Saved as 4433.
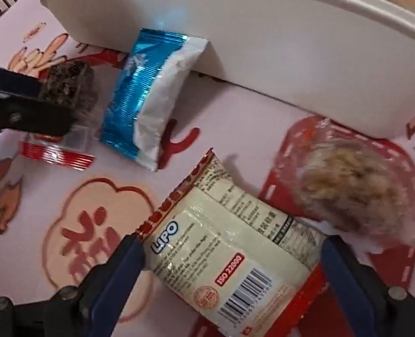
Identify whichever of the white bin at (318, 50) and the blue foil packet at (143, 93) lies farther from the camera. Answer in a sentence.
The more distant is the blue foil packet.
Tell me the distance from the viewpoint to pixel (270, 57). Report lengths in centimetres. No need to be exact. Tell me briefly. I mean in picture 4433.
12 centimetres.
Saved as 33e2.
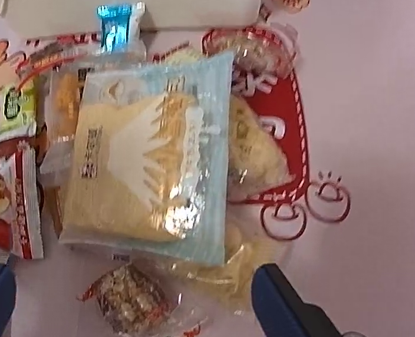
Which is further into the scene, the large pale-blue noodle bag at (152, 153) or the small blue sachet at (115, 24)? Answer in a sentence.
I think the small blue sachet.
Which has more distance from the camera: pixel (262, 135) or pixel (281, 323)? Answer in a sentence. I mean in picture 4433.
Pixel (262, 135) is more distant.
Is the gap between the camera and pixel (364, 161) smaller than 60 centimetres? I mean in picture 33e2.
yes
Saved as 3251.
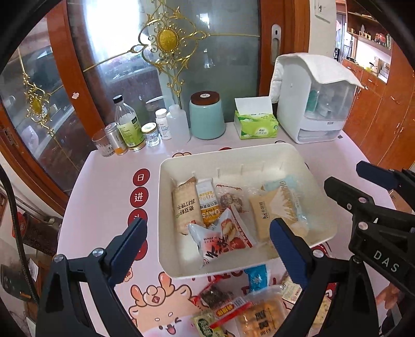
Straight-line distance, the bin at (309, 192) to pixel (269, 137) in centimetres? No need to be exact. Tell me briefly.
roughly 26 centimetres
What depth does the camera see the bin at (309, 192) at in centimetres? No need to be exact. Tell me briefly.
About 29 centimetres.
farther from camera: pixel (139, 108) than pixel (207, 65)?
yes
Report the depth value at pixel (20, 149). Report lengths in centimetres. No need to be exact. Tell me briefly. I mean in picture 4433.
Around 18 centimetres.
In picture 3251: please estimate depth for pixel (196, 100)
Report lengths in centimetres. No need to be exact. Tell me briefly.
42 centimetres.
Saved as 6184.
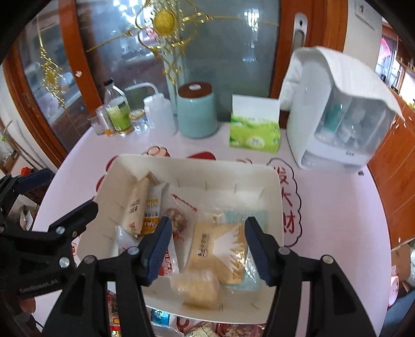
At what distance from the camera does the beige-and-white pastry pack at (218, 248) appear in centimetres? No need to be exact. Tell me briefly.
About 23 centimetres.
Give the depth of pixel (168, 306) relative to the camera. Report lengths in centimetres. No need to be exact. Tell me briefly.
16 centimetres from the camera.
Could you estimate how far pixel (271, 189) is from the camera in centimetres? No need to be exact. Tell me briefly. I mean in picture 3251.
33 centimetres from the camera.
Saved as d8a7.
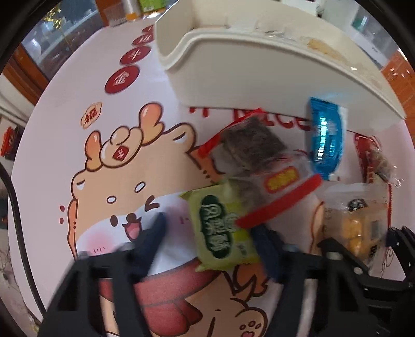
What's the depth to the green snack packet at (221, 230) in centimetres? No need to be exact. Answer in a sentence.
It's about 10 centimetres away.
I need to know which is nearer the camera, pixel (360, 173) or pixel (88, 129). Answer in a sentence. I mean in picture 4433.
I'd say pixel (360, 173).
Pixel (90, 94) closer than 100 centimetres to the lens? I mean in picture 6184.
yes
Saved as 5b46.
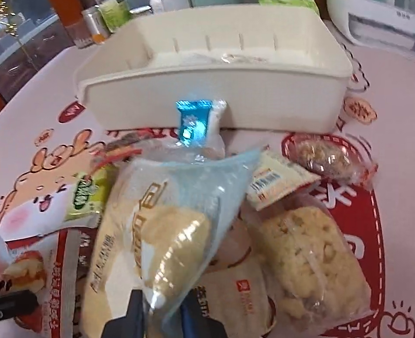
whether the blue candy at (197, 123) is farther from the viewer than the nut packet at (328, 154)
yes
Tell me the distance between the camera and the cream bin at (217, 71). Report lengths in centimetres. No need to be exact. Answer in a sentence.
That's 24 centimetres.
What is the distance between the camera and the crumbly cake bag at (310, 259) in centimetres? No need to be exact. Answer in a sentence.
The camera is 16 centimetres from the crumbly cake bag at (310, 259).
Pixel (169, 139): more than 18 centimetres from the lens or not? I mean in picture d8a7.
no
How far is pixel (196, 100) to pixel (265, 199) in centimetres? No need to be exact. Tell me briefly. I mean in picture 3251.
Best guess: 32 centimetres.
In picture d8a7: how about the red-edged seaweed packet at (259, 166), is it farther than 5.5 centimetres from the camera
yes
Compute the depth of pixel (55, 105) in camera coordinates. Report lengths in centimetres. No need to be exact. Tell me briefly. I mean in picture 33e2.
Estimated at 30 centimetres.
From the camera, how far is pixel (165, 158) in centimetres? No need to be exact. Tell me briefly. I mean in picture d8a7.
Looks like 14 centimetres.
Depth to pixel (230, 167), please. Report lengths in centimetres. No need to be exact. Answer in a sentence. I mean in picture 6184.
Its depth is about 27 centimetres.
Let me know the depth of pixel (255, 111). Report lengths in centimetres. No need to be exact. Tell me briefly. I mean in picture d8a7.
About 14 centimetres.
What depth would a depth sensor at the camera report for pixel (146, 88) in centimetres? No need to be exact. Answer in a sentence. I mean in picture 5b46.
The depth is 27 centimetres.
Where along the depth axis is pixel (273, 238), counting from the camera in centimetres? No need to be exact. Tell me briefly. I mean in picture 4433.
Estimated at 11 centimetres.
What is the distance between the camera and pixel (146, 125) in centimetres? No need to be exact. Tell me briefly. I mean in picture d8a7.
Maybe 15 centimetres.
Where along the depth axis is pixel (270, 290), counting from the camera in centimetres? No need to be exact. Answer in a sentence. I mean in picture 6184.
Pixel (270, 290) sits about 17 centimetres away.
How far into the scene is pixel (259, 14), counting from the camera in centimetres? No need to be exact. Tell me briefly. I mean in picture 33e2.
Estimated at 40 centimetres.
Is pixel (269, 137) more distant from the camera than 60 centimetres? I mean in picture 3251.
no
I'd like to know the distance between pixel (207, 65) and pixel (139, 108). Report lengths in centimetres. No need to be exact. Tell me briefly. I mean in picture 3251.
27 centimetres or so.
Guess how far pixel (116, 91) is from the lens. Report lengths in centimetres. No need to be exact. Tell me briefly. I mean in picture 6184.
About 36 centimetres from the camera.
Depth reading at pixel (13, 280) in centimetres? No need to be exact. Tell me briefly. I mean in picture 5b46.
Roughly 14 centimetres from the viewpoint.
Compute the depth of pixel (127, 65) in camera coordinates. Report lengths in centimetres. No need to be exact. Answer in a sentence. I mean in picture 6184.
The camera is 35 centimetres from pixel (127, 65).
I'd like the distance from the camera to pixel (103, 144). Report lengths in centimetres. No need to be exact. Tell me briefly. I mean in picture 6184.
45 centimetres from the camera.
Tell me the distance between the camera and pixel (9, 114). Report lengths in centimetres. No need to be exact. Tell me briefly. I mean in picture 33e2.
32 centimetres.
